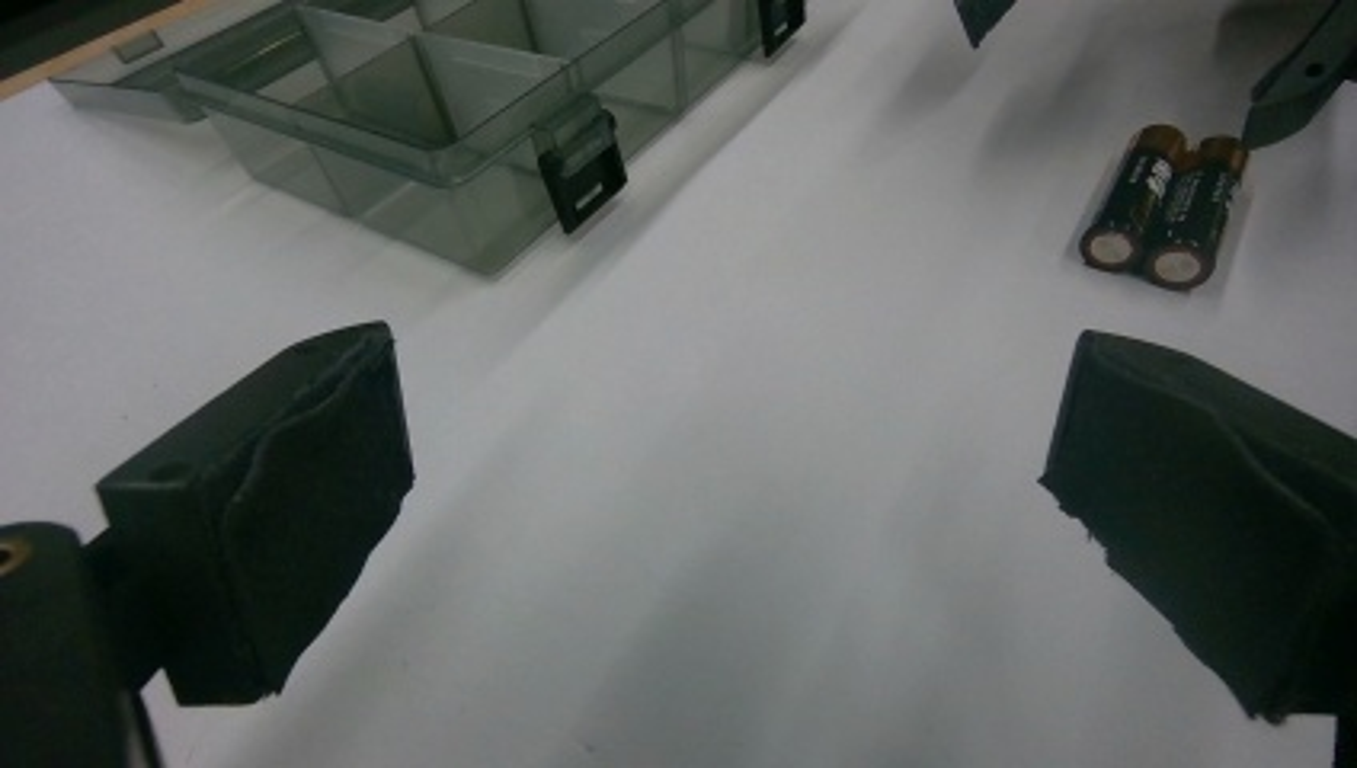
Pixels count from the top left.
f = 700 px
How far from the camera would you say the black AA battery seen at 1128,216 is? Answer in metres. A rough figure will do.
Its depth is about 0.17 m.
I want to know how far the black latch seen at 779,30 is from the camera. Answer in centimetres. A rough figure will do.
Approximately 26 cm.
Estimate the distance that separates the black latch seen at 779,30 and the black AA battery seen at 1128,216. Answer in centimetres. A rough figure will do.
About 15 cm.
